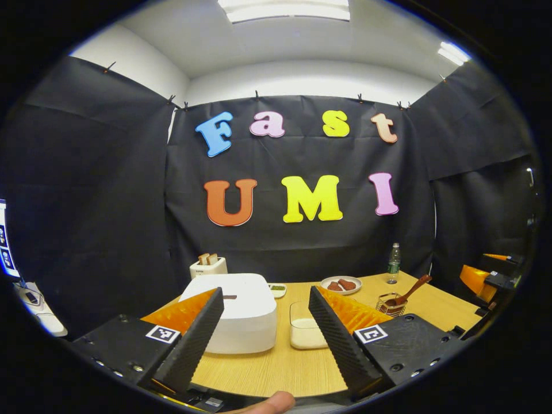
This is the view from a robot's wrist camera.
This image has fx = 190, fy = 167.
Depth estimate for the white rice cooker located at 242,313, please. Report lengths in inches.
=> Approx. 11.7 inches
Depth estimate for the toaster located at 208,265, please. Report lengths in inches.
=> Approx. 26.3 inches
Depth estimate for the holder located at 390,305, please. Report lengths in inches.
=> Approx. 14.9 inches
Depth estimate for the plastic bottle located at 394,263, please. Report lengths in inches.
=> Approx. 25.2 inches
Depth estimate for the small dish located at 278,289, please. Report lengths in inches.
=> Approx. 29.5 inches
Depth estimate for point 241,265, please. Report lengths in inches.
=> Approx. 36.3 inches
